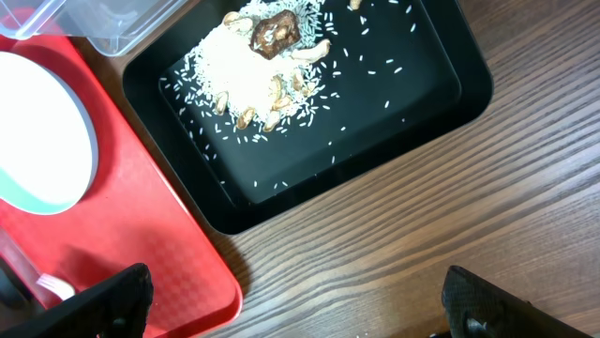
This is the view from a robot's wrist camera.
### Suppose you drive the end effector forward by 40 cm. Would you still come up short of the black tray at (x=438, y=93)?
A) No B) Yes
A

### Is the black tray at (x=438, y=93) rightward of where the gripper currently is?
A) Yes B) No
A

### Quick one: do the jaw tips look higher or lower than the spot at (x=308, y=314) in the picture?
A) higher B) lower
A

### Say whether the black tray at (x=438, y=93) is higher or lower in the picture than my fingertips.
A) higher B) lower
A

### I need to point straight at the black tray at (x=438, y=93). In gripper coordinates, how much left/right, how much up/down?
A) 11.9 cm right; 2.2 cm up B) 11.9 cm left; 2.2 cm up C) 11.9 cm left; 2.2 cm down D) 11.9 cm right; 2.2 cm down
A

